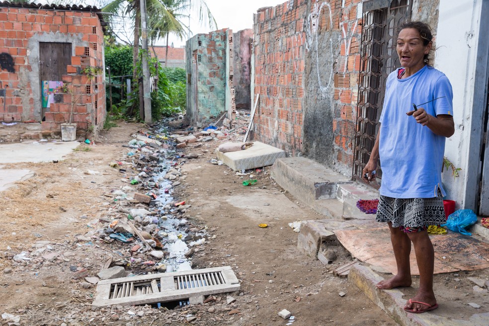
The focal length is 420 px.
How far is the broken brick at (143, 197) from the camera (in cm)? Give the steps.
Edge pixels: (133, 195), (151, 201)
Physical size ≈ 26.7 cm
Size in the image = √((151 − 133)² + (201 − 195)²) = 19 px
Distance = focal length × physical size / size in the image = 420 × 26.7 / 19 = 590.2 cm
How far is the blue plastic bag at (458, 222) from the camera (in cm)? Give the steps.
Edge pixels: (446, 222), (476, 222)
Physical size ≈ 24.9 cm
Size in the image = 476 − 446 = 30 px
Distance = focal length × physical size / size in the image = 420 × 24.9 / 30 = 348.6 cm
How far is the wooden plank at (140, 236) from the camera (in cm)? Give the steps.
Edge pixels: (129, 220), (149, 249)
Physical size ≈ 40.5 cm
Size in the image = √((149 − 129)² + (249 − 220)²) = 35 px
Distance = focal length × physical size / size in the image = 420 × 40.5 / 35 = 486.0 cm
